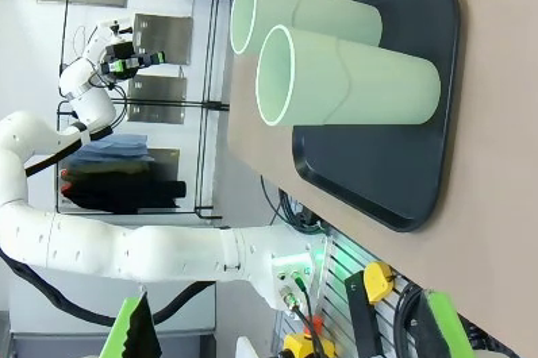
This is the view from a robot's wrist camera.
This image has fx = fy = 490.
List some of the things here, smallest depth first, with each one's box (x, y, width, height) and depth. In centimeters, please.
1. light green cup: [255, 26, 186, 100]; 38.1 cm
2. black garment: [61, 172, 126, 43]; 416.0 cm

